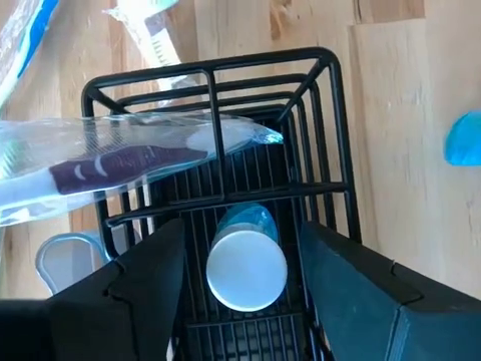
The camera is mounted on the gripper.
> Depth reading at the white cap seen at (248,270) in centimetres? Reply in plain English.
The estimated depth of the white cap seen at (248,270) from the camera is 7.8 centimeters.
